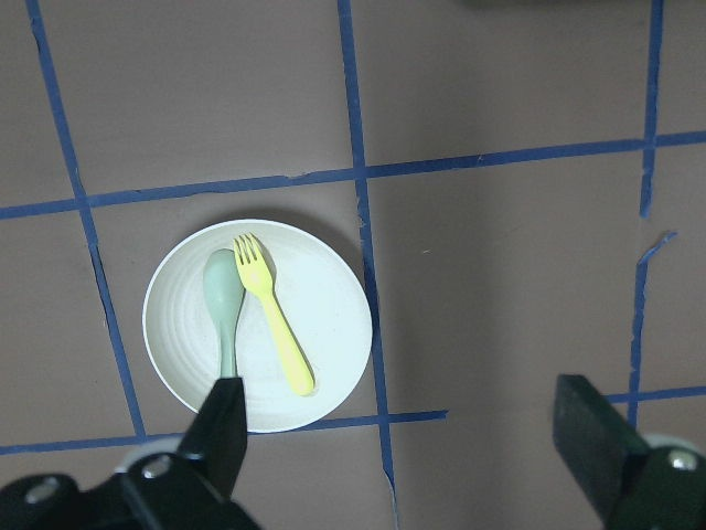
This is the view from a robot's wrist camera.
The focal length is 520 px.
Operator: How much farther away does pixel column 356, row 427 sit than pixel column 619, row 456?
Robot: Approximately 396 mm.
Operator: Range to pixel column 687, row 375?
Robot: Approximately 485 mm.
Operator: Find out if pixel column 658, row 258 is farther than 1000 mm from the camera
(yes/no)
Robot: No.
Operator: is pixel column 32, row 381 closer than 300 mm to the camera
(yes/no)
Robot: No.
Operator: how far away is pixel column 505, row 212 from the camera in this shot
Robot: Approximately 442 mm.
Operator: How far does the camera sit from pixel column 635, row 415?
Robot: Approximately 497 mm.
